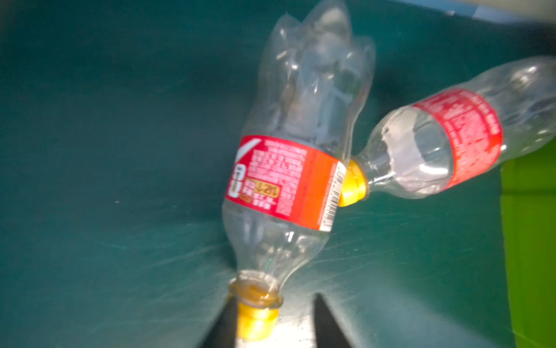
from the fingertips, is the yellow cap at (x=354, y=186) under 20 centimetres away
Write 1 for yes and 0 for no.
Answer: 1
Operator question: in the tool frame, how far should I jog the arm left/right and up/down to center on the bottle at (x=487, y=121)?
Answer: right 12.5 centimetres, up 6.8 centimetres
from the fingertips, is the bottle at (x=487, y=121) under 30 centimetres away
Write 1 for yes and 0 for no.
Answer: 1
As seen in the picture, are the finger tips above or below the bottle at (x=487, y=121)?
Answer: below
